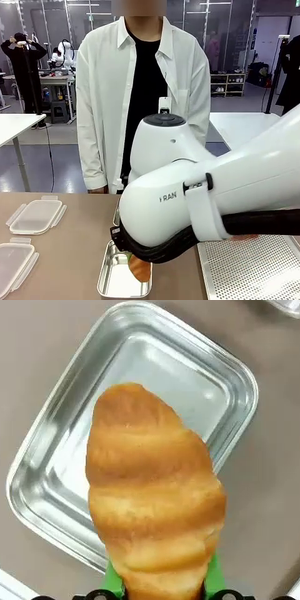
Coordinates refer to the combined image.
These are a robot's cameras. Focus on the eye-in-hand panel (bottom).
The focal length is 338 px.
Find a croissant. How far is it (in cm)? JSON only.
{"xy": [156, 508], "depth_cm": 10.2}
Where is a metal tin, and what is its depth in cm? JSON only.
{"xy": [45, 480], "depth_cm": 27.6}
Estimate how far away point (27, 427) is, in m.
0.286
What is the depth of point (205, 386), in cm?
27.2
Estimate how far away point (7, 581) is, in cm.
46.0
